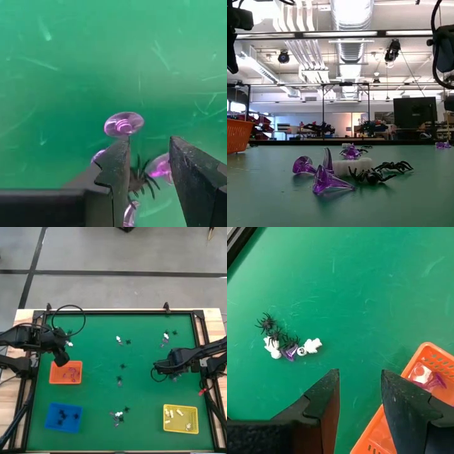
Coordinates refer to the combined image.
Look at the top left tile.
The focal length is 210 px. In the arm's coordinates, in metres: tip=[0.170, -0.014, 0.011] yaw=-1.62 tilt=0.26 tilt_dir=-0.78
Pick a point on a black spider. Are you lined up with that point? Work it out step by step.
Black spider: pixel (140, 178)
Going straight down, the gripper lands at: (145, 135)
Gap right in the picture ≈ -0.003 m
Gap up in the picture ≈ -0.028 m
Picture right, in the arm's axes = (cos(yaw), sin(yaw)) = (cos(-1.62), sin(-1.62)) = (-0.049, -0.999)
Picture up, in the arm's axes = (-sin(yaw), cos(yaw)) = (0.999, -0.049)
Move = gap right * picture right + gap up * picture up = -0.003 * (-0.049, -0.999) + (-0.028) * (0.999, -0.049) = (-0.028, 0.004) m
Goal = tip + move = (0.170, -0.014) + (-0.028, 0.004) = (0.142, -0.010) m
Distance to move = sqrt((-0.028)^2 + 0.004^2) = 0.028 m
Lined up (within 0.02 m)? 0.028 >= 0.02, so no
